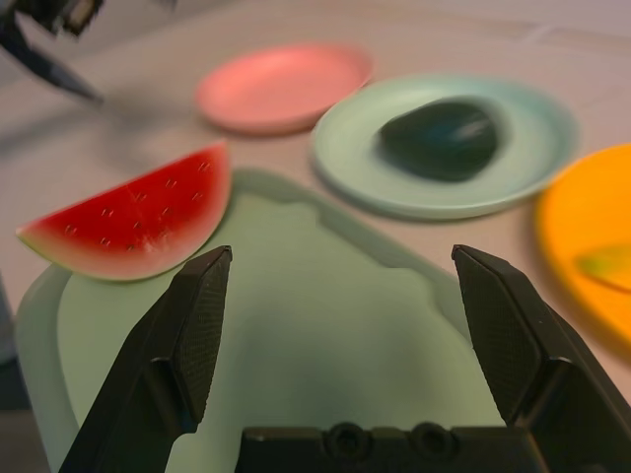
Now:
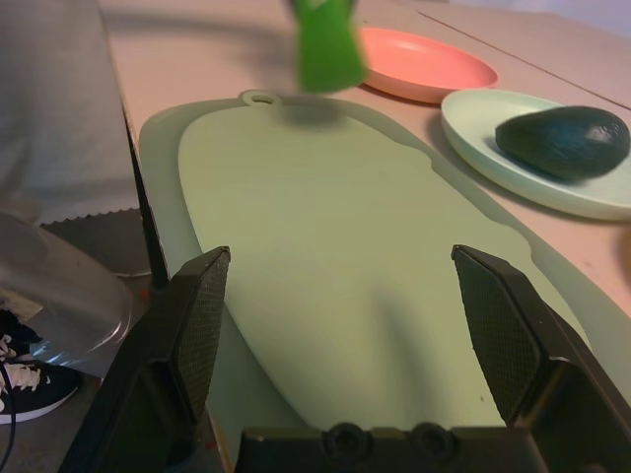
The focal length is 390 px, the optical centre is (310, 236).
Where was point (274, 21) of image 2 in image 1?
[138, 90]
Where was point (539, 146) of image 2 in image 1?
[416, 154]
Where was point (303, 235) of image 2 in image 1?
hidden
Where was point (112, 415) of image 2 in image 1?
on the gripper
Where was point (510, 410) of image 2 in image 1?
on the gripper
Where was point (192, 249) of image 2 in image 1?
hidden
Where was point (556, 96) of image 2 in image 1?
[437, 54]
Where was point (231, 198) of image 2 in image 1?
hidden
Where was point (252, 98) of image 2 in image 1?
hidden
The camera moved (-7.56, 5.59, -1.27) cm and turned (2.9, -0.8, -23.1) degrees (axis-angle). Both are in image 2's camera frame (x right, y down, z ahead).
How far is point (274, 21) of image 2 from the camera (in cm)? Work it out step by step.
Match in image 1: (138, 90)
Lens distortion: small
With the camera's turn undone = (138, 90) rotated by (-2.9, 0.8, 23.1) degrees = (213, 59)
Shift in x = 213 − 274 = -61 px
Pixels from centre = 213 − 310 = -97 px
Depth = (focal length × move right − pixels from centre × move ahead) / shift = (390 × (-7.56) − (-97) × (-1.27)) / (-61) = (-2948.4 − 123.19) / (-61) = -3071.59 / (-61) = 50.4 cm
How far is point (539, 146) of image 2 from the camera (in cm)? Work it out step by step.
Match in image 1: (416, 154)
Lens distortion: small
With the camera's turn undone = (416, 154) rotated by (-2.9, 0.8, 23.1) degrees = (441, 223)
Shift in x = 441 − 539 = -98 px
Pixels from centre = 441 − 310 = 131 px
Depth = (focal length × move right − pixels from centre × move ahead) / shift = (390 × (-7.56) − 131 × (-1.27)) / (-98) = (-2948.4 − (-166.37)) / (-98) = -2782.03 / (-98) = 28.4 cm
